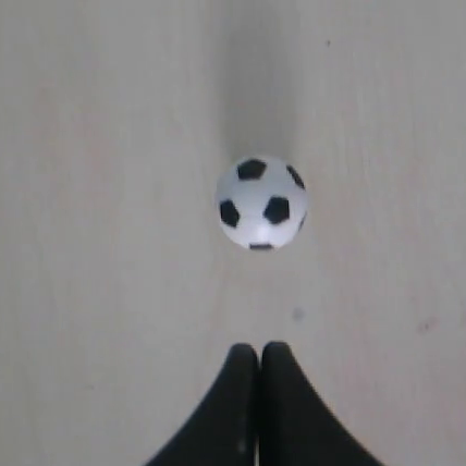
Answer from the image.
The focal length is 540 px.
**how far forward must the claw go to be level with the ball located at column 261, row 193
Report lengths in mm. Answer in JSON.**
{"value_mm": 78}

